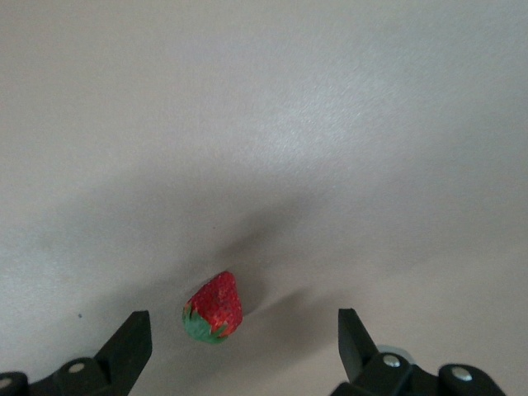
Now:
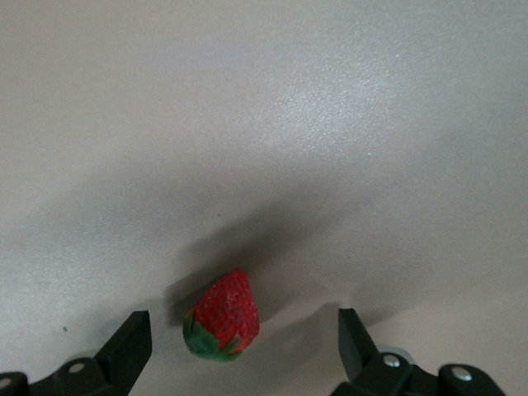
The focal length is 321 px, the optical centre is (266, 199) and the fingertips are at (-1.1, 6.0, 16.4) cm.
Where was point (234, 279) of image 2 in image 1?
[224, 279]
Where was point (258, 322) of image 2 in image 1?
[241, 314]
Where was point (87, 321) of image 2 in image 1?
[99, 309]
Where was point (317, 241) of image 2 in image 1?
[306, 240]
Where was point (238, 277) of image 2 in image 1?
[228, 278]
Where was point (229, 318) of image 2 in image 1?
[220, 309]
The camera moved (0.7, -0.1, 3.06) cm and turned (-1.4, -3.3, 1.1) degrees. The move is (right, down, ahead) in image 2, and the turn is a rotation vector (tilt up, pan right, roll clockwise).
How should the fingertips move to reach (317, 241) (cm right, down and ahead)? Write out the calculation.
Same point in image 1: (306, 240)
Lens distortion: small, but the shift is too small to rely on once the turn is undone
Depth by eye ~ 15.1 cm
Right of the camera = (x - centre x) * depth / focal length = (317 - 266) * 15.1 / 321 = 2.4 cm
Down from the camera = (y - centre y) * depth / focal length = (241 - 199) * 15.1 / 321 = 2.0 cm
Offset = (right, down, depth) - fingertips = (2.4, 2.0, 15.1) - (-1.1, 6.0, 16.4) = (3.5, -4.0, -1.3) cm
Between the fingers? no
